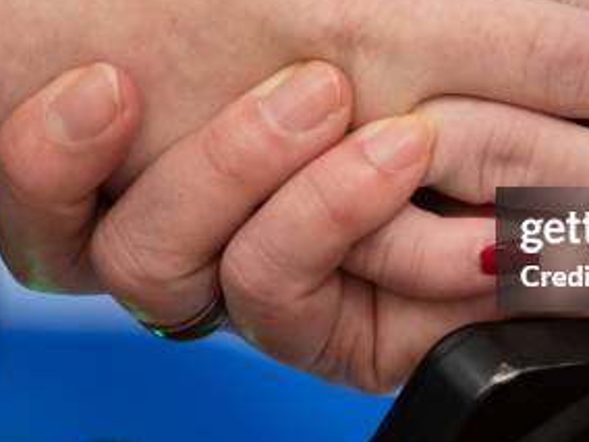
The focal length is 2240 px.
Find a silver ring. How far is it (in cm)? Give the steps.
Pixel: (191, 324)
Edge pixels: (150, 333), (227, 314)
Size in pixels = √((227 - 150)² + (333 - 314)²) = 79 px
Actual size ≈ 1.7 cm
Distance from the camera = focal length × actual size / size in pixels = 2240 × 1.7 / 79 = 48.2 cm
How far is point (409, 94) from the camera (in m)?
0.467
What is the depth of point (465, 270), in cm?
45.8
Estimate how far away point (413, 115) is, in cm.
46.4
